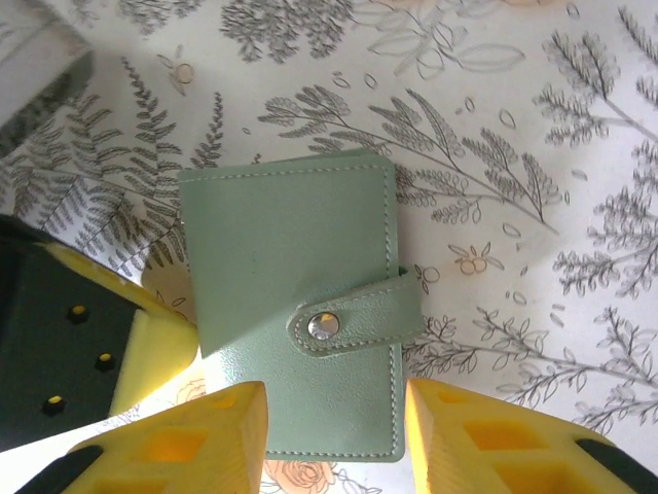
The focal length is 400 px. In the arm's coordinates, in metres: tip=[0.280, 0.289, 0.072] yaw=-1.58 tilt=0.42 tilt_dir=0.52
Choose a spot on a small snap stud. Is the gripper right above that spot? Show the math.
Small snap stud: pixel (323, 324)
Spot straight below the gripper: (362, 345)
Error right in the image ~ -0.012 m
Error up in the image ~ 0.007 m
Image right, in the arm's axes = (cos(yaw), sin(yaw)) = (cos(-1.58), sin(-1.58)) = (-0.009, -1.000)
Image up, in the arm's axes = (-sin(yaw), cos(yaw)) = (1.000, -0.009)
Move = error right * image right + error up * image up = -0.012 * (-0.009, -1.000) + 0.007 * (1.000, -0.009) = (0.007, 0.012) m
New position = tip + move = (0.280, 0.289) + (0.007, 0.012) = (0.287, 0.301) m
Distance to move = sqrt(0.007**2 + 0.012**2) = 0.014 m
Lined up (within 0.02 m)? 0.014 < 0.02, so yes
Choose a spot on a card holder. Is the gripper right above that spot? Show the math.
Card holder: pixel (306, 298)
Spot straight below the gripper: (362, 345)
Error right in the image ~ -0.018 m
Error up in the image ~ 0.015 m
Image right, in the arm's axes = (cos(yaw), sin(yaw)) = (cos(-1.58), sin(-1.58)) = (-0.009, -1.000)
Image up, in the arm's axes = (-sin(yaw), cos(yaw)) = (1.000, -0.009)
Move = error right * image right + error up * image up = -0.018 * (-0.009, -1.000) + 0.015 * (1.000, -0.009) = (0.015, 0.018) m
New position = tip + move = (0.280, 0.289) + (0.015, 0.018) = (0.295, 0.307) m
Distance to move = sqrt(0.015**2 + 0.018**2) = 0.023 m
Lined up (within 0.02 m)? 0.023 >= 0.02, so no
